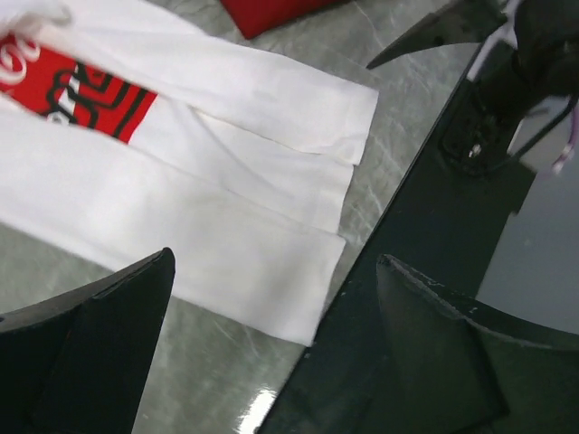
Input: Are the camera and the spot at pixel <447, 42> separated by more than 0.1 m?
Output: Yes
